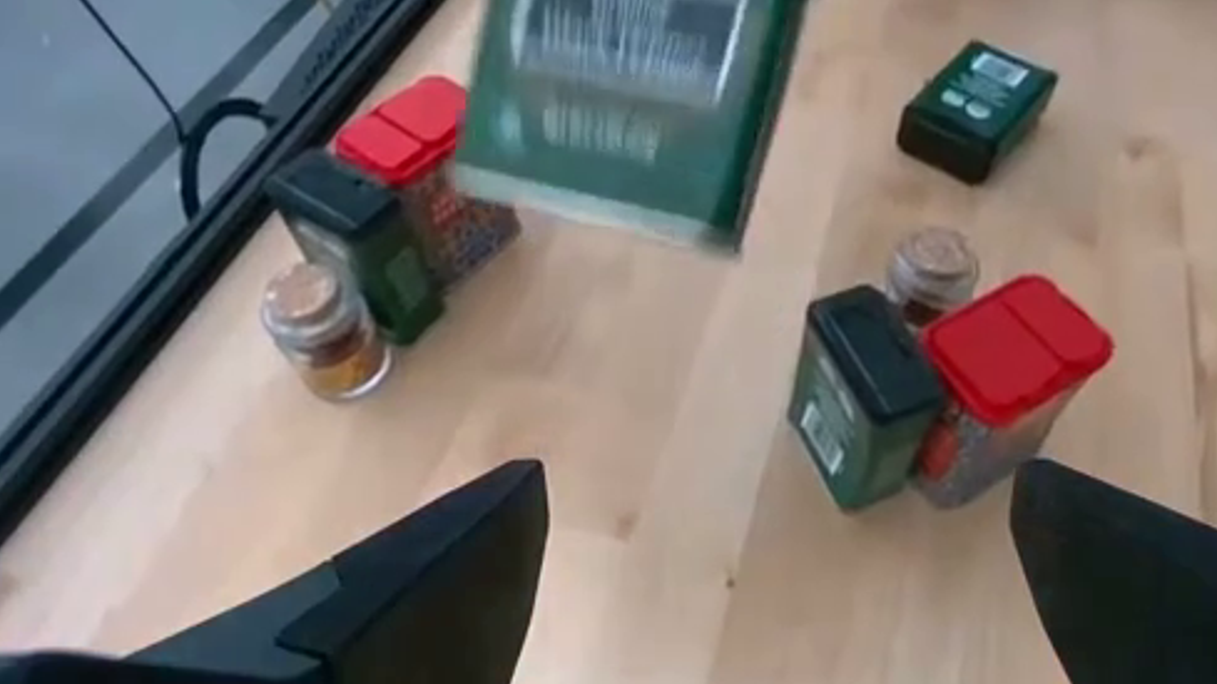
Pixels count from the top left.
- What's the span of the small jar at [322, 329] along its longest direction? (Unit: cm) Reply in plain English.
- Taking its longest dimension, the small jar at [322, 329] measures about 6 cm.
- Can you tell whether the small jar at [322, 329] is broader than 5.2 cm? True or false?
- false
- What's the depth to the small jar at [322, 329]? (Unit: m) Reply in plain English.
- The z-distance from the camera to the small jar at [322, 329] is 0.34 m.
